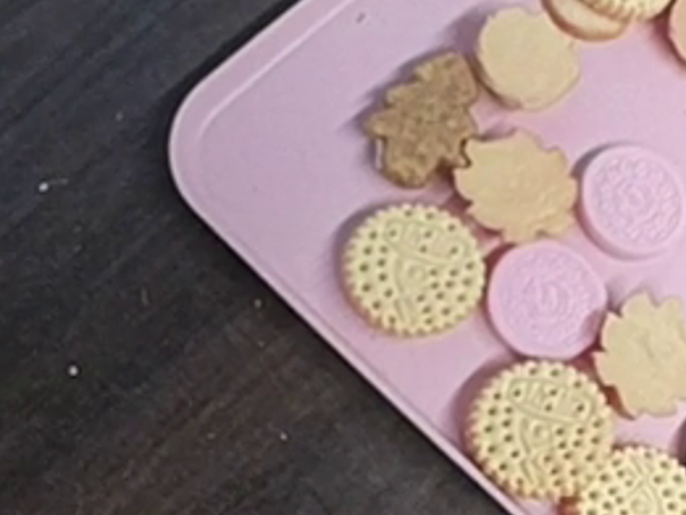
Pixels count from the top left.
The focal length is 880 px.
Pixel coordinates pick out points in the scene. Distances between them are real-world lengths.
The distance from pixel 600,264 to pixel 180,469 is 6.5 in.
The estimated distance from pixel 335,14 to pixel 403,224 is 3.6 in.
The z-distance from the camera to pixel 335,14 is 13.2 in.
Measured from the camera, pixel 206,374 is 11.7 in away.
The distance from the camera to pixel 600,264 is 12.3 in.
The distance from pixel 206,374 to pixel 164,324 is 0.9 in.
